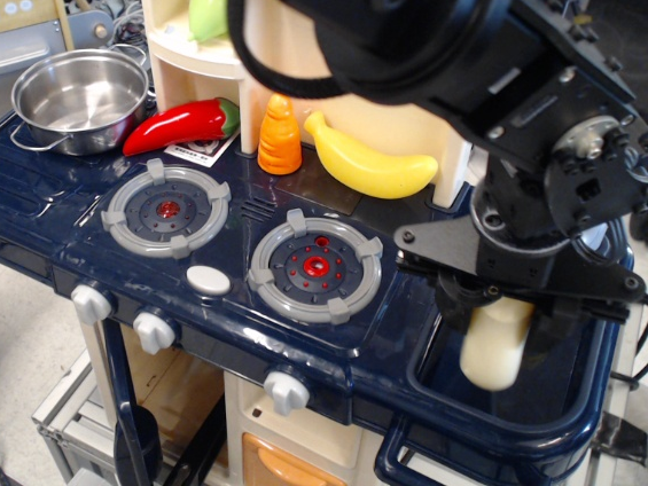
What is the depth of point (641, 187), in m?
0.229
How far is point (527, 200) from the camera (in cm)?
22.9
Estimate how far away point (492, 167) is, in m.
0.248
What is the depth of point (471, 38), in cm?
14.0
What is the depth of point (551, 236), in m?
0.252
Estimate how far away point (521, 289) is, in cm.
29.1
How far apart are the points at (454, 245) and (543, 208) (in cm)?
7.5
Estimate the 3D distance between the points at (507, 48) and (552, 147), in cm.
4.3
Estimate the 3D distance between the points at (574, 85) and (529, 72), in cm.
1.2
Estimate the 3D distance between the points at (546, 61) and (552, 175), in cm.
4.1
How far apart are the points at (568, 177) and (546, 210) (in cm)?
3.4
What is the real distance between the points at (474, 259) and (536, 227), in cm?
5.8
